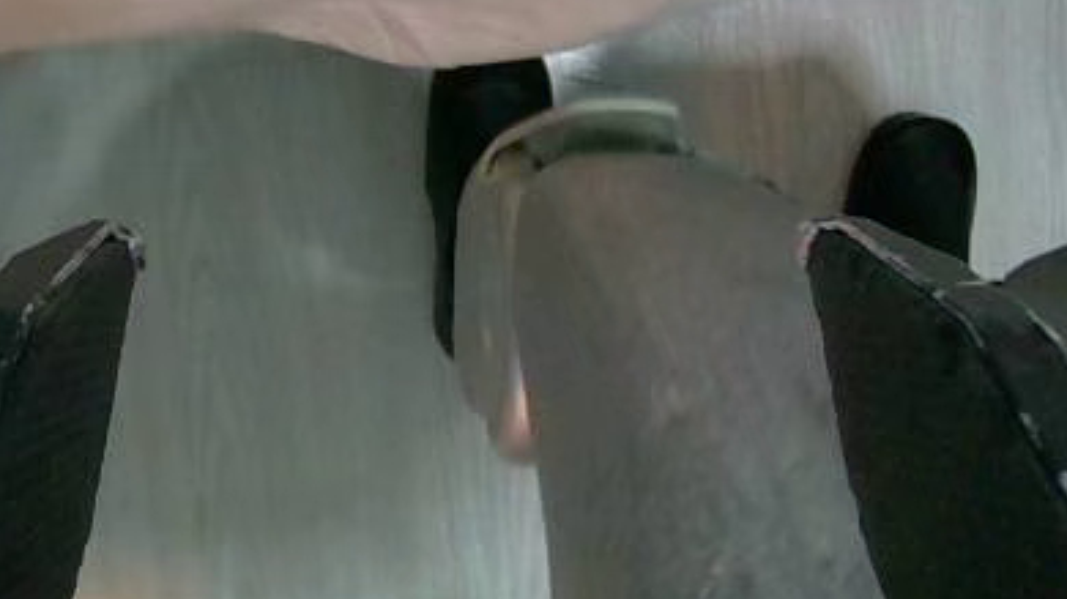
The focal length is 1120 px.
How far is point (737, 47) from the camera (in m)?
0.597
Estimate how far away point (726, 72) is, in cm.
60.1
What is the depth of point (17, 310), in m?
0.084
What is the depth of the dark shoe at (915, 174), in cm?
57.8
